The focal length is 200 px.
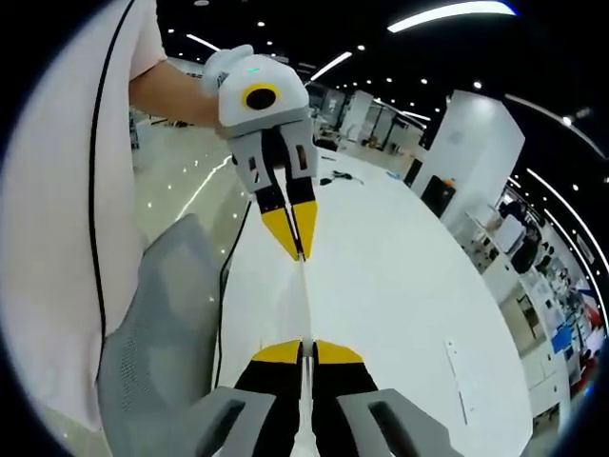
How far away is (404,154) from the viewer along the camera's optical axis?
17.340 feet

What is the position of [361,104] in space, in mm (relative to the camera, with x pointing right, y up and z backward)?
(1709, 4349, -4944)

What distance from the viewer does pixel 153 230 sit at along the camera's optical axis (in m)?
1.624

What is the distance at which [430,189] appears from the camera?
2351 millimetres

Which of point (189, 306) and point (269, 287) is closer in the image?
point (189, 306)

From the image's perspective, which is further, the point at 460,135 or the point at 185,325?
the point at 460,135

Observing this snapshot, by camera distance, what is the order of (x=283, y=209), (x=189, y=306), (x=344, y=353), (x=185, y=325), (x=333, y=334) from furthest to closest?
(x=333, y=334), (x=189, y=306), (x=185, y=325), (x=283, y=209), (x=344, y=353)

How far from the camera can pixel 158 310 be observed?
222 millimetres

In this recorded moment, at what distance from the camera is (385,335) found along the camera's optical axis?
0.411 metres

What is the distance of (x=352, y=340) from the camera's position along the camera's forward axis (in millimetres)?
385

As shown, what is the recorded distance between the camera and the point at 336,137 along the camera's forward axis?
540.4 centimetres

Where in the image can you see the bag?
(304, 305)

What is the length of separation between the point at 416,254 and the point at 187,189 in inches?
104.06

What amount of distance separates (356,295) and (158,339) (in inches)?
17.08

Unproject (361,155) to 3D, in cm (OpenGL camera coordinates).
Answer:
(154.3, 249.0, -508.5)

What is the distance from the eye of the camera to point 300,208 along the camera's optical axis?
177 mm

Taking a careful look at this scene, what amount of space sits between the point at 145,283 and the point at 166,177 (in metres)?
2.995

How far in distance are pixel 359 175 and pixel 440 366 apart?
3.887 feet
